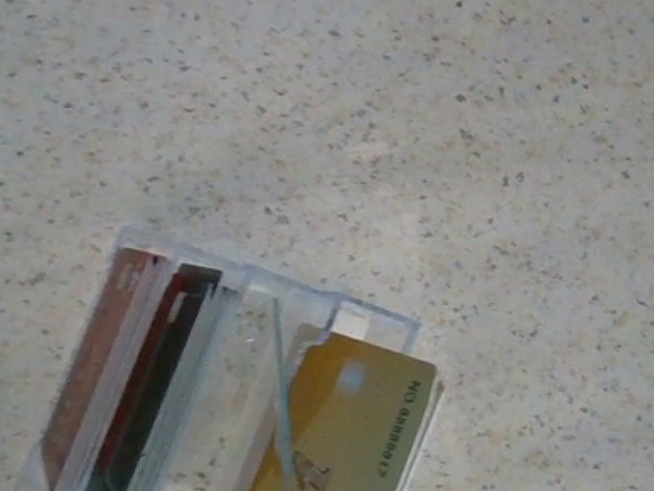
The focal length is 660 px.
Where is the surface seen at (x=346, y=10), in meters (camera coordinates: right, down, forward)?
(0.007, -0.097, 0.286)

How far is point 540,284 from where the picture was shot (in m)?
0.282

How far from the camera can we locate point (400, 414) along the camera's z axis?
0.522 feet

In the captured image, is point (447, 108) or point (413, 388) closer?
point (413, 388)

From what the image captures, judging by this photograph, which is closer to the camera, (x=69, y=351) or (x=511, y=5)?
(x=69, y=351)

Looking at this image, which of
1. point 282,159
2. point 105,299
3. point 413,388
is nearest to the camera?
point 413,388

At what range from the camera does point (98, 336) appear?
24.5cm

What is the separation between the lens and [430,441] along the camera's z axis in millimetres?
269

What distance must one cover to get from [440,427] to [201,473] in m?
0.100

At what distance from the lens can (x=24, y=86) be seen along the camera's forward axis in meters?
0.266

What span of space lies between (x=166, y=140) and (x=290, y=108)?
5.3cm

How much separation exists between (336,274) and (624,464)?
145mm

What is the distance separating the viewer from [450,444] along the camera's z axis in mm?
270

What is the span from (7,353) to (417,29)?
0.215 metres

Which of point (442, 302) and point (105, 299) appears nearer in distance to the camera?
point (105, 299)

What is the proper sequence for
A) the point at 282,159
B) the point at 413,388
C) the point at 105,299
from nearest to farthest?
the point at 413,388 → the point at 105,299 → the point at 282,159

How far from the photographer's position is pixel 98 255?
261mm

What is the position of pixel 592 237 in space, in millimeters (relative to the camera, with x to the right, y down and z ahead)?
(111, -3, 288)

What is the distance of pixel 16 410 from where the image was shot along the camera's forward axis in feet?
0.820

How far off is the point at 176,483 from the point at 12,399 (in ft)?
0.242

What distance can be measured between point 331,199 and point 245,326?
63 millimetres

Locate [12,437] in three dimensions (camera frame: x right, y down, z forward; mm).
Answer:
(-126, 76, 249)

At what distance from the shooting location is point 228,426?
260 millimetres
